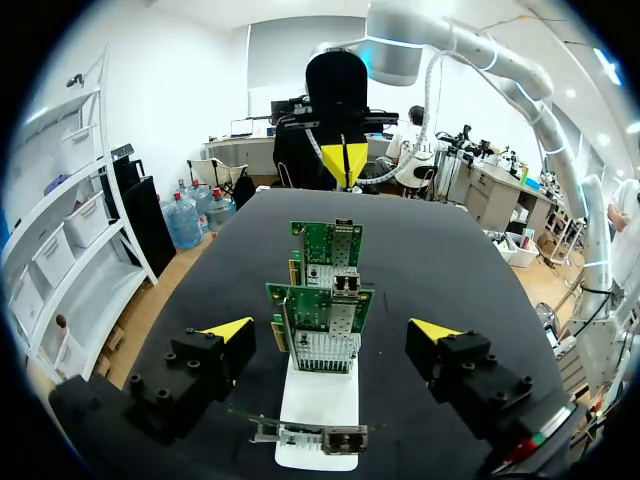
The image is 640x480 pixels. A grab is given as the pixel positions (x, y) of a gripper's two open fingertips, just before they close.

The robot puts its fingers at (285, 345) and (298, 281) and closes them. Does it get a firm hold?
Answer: Yes

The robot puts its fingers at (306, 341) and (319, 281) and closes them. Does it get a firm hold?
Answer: Yes

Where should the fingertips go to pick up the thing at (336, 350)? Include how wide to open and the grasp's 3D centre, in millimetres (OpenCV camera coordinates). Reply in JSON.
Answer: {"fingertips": [[257, 305], [381, 308]], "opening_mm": 82, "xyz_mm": [-7, 41, 131]}

